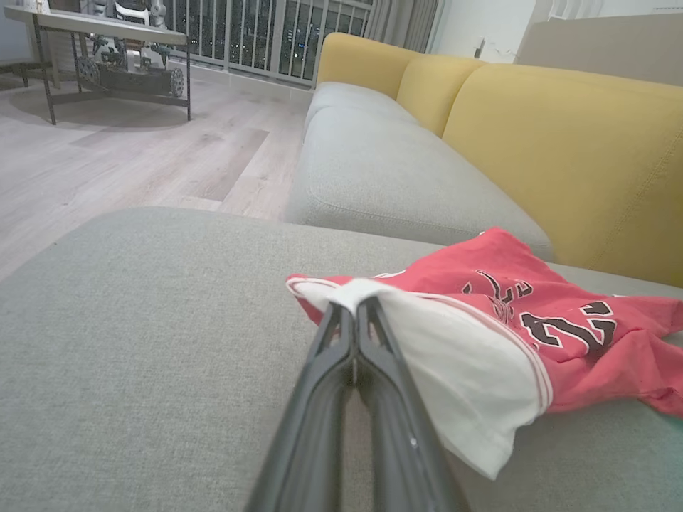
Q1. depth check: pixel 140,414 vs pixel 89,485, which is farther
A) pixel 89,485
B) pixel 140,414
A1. B

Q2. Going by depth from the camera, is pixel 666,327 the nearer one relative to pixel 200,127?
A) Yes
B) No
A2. A

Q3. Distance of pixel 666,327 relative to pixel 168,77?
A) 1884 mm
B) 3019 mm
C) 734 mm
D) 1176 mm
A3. B

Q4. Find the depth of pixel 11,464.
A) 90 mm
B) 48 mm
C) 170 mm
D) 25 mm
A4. C

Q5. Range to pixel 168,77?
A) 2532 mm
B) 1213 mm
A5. A

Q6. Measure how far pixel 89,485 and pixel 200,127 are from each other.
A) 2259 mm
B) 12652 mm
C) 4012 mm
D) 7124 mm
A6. A

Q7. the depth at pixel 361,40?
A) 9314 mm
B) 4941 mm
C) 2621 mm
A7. C

